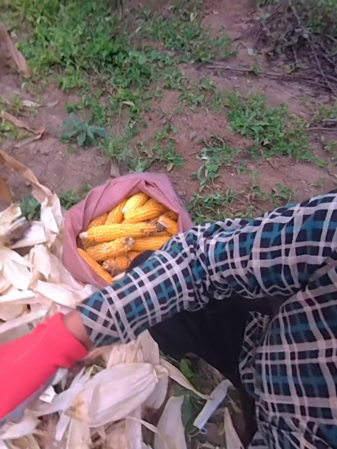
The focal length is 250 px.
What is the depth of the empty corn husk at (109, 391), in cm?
64.1
